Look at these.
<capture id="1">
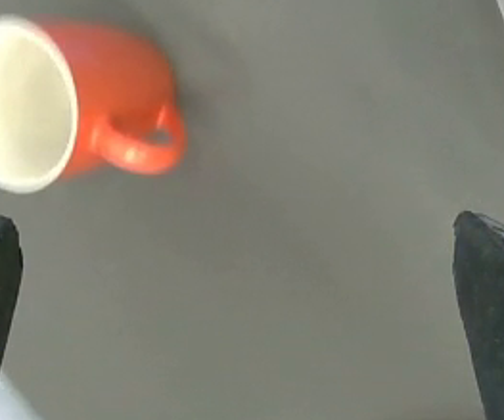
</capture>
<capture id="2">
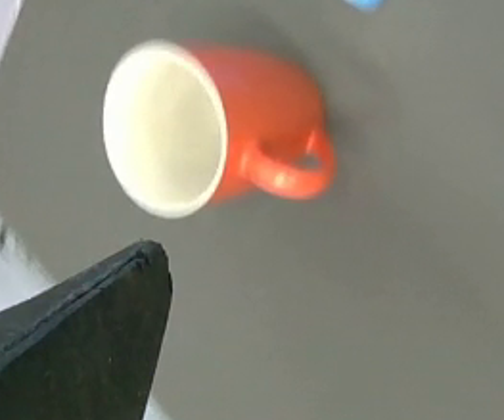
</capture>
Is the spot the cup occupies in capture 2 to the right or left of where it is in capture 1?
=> right
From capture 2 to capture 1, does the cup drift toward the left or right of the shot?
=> left
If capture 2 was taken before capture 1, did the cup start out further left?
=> no
